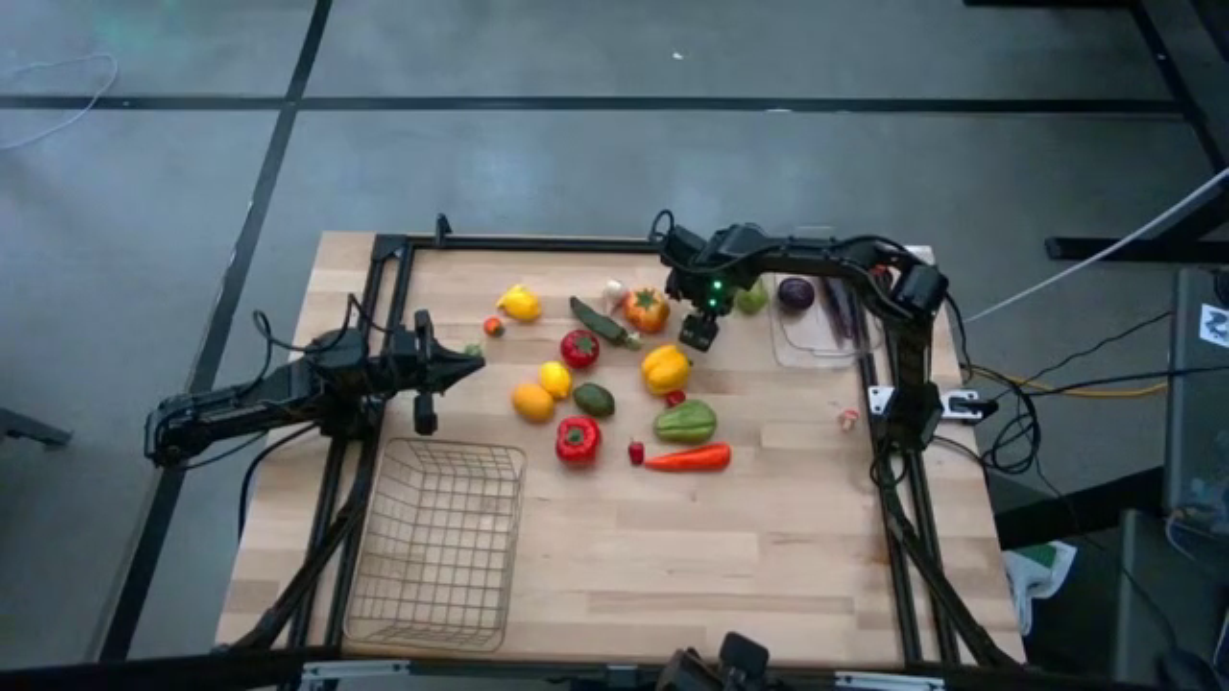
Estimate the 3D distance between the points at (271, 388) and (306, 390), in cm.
5.4
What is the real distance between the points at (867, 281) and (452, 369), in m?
0.577
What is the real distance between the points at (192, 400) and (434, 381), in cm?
33.8
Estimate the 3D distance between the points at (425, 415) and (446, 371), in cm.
7.9
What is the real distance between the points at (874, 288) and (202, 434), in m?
0.960
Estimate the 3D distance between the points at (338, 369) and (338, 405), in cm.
14.4
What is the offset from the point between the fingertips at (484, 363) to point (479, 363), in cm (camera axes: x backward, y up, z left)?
0.7, 0.0, 0.7
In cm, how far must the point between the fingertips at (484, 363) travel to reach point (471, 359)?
2.1
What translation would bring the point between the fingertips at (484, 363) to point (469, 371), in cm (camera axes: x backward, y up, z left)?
1.3, -1.1, 2.0
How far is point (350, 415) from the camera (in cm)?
92.7
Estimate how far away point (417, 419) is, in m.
0.841
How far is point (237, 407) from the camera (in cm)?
85.1
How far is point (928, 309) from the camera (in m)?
0.722
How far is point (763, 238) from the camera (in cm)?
85.2
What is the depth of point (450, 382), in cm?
91.4
